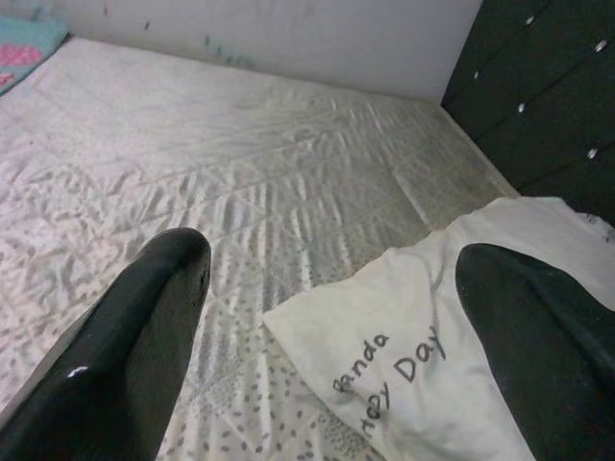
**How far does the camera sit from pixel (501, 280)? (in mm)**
Approximately 85 millimetres.

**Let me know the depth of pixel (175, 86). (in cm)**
Approximately 105.7 centimetres.

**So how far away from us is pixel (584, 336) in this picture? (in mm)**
Approximately 62 millimetres.

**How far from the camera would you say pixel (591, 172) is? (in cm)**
Approximately 80.3 centimetres.

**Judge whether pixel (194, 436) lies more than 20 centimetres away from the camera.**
Yes.

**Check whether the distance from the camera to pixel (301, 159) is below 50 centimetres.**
No.

